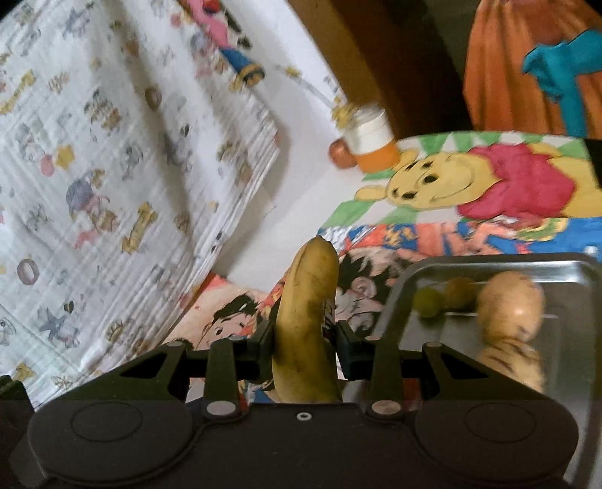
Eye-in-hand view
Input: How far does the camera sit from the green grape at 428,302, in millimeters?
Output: Roughly 216 mm.
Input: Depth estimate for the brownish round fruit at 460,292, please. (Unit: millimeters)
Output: It's roughly 198 mm from the lens.
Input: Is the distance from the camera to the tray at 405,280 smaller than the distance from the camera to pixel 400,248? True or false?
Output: true
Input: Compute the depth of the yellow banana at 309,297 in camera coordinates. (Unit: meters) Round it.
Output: The yellow banana at 309,297 sits about 0.13 m away.
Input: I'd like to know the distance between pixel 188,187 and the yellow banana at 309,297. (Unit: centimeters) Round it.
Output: Straight line: 32 cm.
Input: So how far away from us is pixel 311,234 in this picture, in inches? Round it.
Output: It's 16 in away.
